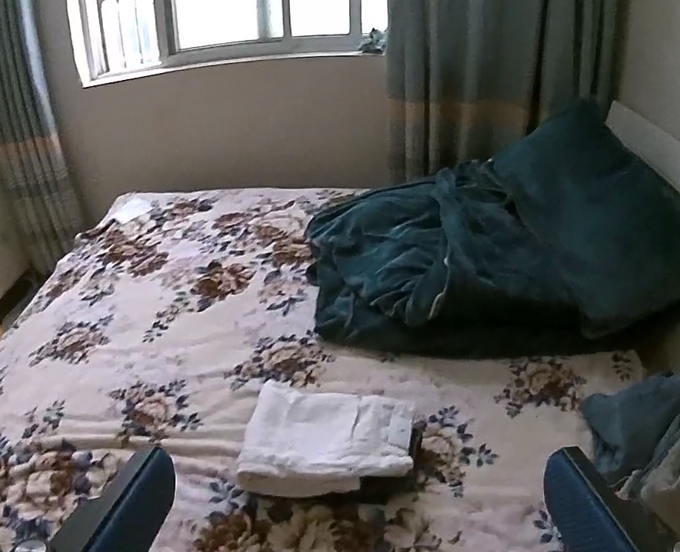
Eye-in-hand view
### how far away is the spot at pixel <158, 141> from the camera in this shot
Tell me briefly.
6.0 ft, roughly.

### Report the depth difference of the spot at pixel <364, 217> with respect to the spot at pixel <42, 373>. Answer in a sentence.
The spot at pixel <364, 217> is 0.9 ft farther back.

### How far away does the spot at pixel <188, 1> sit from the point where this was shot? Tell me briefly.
Approximately 5.4 ft.

